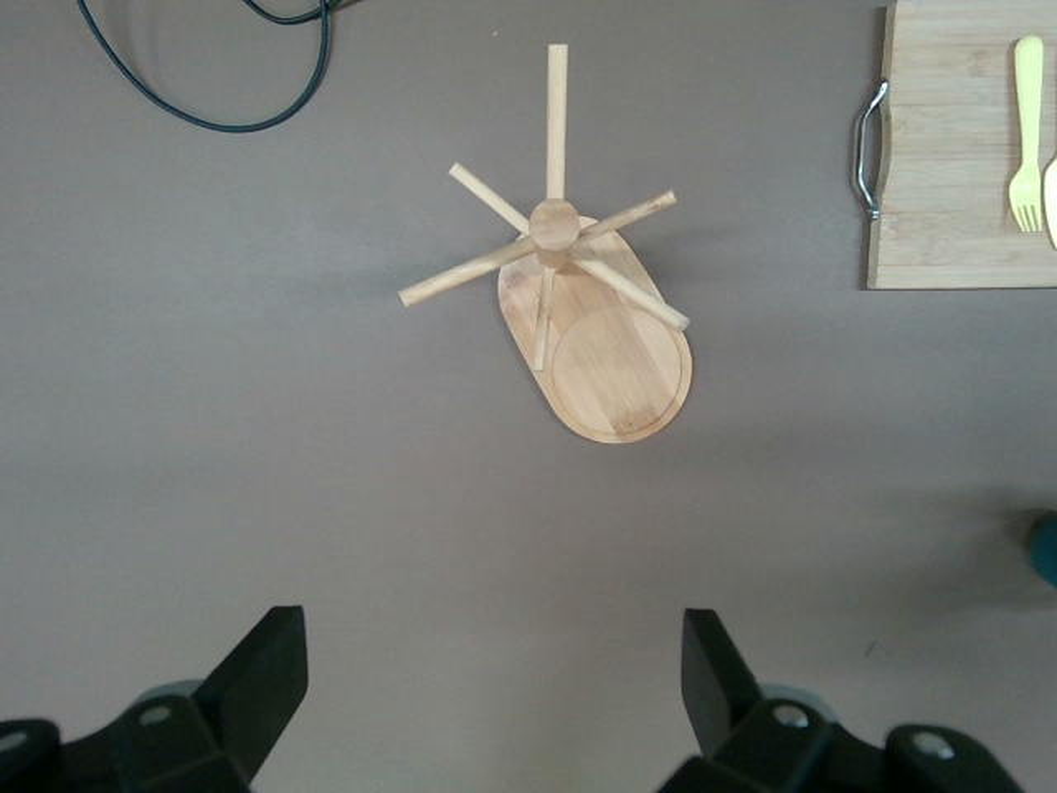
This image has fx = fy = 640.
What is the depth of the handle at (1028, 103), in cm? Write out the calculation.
True size ≈ 9.9 cm
Endpoints: (1028, 37), (1028, 162)
Size in pixels = 162 - 37 = 125 px
Depth = focal length · true size / size in pixels = 640 · 9.9 / 125 = 50.7 cm
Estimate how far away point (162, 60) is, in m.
0.563
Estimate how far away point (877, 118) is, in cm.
55.7
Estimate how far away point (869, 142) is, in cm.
56.2
